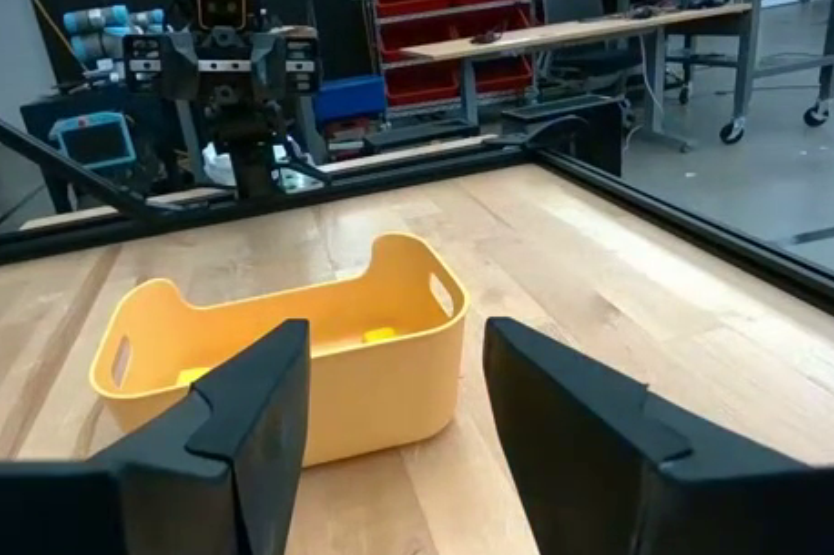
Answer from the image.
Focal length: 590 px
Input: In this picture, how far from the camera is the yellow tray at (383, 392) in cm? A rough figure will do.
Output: 30
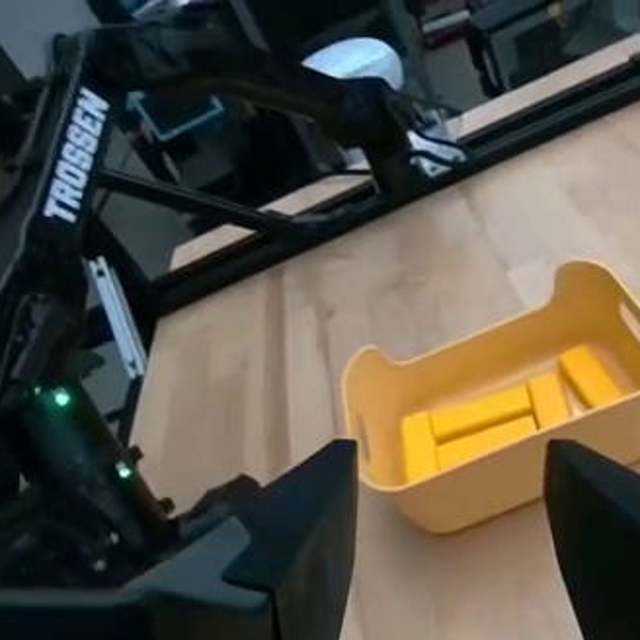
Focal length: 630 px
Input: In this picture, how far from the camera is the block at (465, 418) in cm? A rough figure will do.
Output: 47
